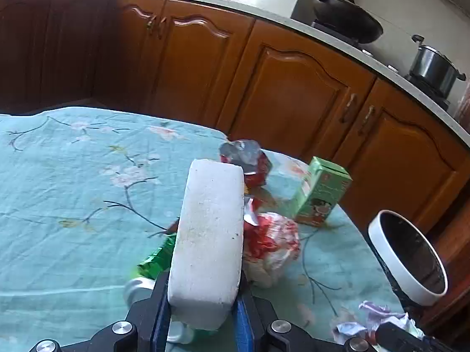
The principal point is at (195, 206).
### Please state where the wok is relative to the camera as three numbers (x, y, z) in centimetres, using axes x right, y down, z forward.
(51.9, -75.5, 65.7)

